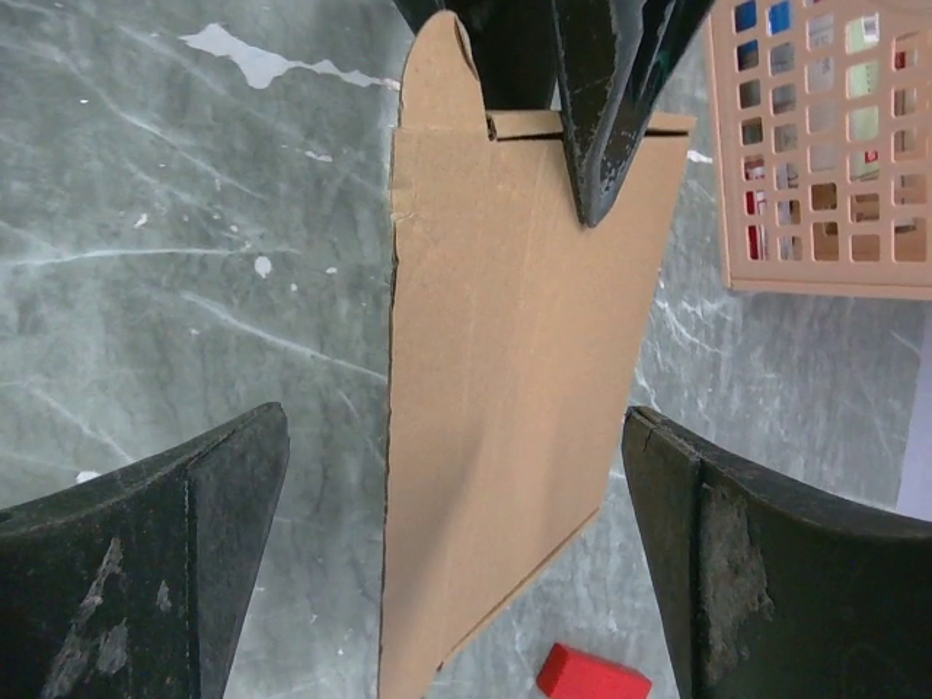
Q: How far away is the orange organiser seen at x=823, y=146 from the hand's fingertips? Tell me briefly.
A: Around 10.5 inches to the orange organiser.
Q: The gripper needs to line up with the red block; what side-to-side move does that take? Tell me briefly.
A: Around 2.8 inches right.
